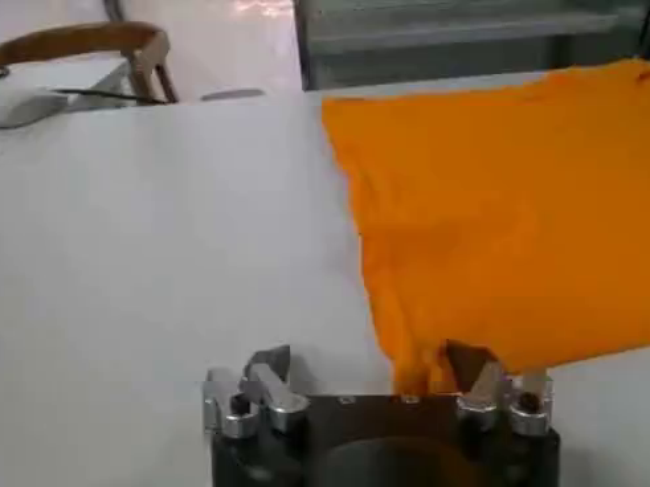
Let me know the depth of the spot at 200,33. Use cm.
174.5 cm.
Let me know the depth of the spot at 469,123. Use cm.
48.1 cm.
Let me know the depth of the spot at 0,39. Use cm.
175.5 cm.
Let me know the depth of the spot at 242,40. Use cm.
175.1 cm.
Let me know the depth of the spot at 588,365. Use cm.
21.5 cm.
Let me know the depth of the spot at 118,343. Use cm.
25.9 cm.
